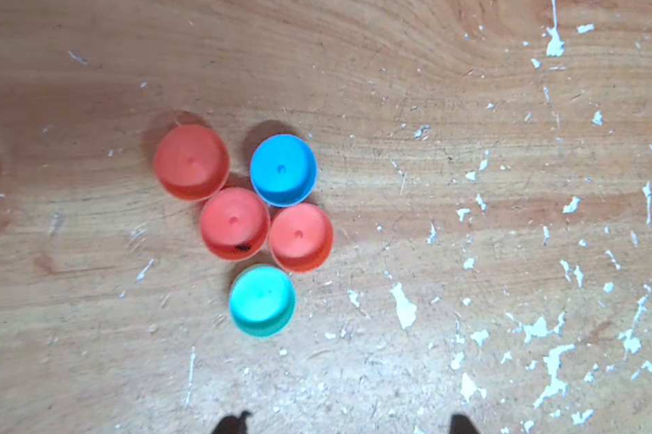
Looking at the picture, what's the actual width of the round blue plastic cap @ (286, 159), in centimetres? 2.6 centimeters
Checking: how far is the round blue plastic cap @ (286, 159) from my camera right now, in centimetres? 18.5 centimeters
